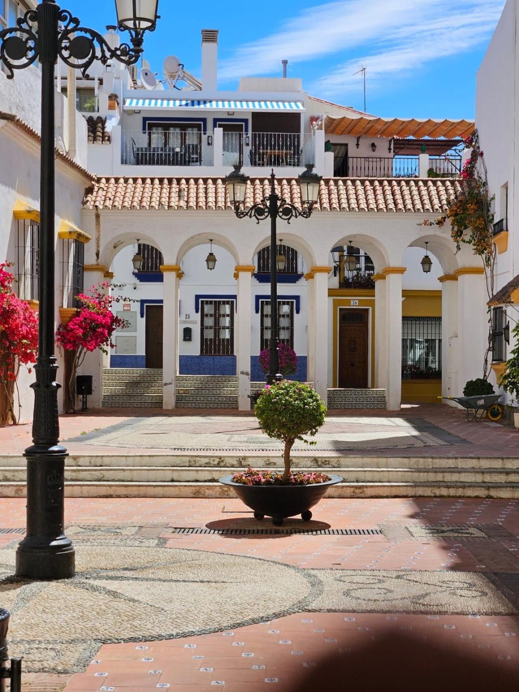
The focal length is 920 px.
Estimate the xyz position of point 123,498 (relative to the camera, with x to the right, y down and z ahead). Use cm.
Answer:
(-156, 175, 1059)

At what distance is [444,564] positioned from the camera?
275 inches

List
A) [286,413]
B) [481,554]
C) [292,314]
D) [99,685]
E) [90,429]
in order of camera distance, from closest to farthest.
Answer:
[99,685] < [481,554] < [286,413] < [90,429] < [292,314]

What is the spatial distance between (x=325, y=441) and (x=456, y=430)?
3.50 metres

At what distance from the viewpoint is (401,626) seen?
5250 mm

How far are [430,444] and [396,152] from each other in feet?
74.8

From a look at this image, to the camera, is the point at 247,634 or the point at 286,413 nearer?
the point at 247,634

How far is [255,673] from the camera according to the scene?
441cm

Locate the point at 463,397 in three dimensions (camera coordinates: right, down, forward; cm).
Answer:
(417, 105, 1886)

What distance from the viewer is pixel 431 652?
4.77 meters

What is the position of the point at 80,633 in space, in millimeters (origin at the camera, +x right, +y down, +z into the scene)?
(-968, 1557, 5008)

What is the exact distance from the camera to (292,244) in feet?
77.0

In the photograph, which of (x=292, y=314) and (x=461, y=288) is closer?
(x=461, y=288)

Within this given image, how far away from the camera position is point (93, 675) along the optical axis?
4.40 m

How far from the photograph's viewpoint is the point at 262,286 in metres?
30.2

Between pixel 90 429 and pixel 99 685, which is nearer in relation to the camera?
pixel 99 685

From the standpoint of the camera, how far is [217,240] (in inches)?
886

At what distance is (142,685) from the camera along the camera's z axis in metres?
4.27

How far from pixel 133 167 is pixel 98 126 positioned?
1785mm

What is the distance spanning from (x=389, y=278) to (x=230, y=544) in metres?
15.0

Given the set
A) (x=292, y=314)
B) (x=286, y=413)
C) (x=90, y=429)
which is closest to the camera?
(x=286, y=413)

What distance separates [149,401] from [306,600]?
1703cm

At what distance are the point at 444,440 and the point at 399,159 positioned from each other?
20.8m
